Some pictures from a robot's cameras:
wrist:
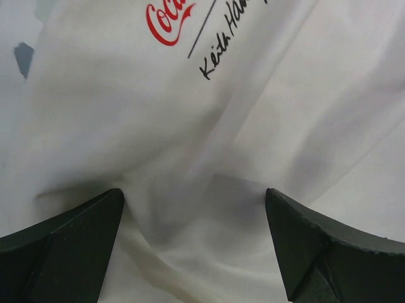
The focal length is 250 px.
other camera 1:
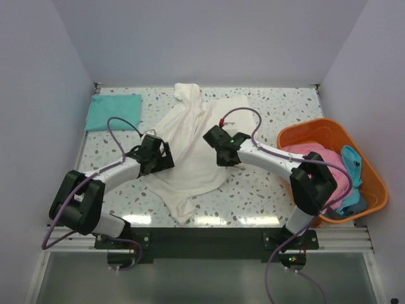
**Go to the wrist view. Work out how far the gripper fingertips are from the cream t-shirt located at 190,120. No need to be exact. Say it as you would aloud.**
Four centimetres.

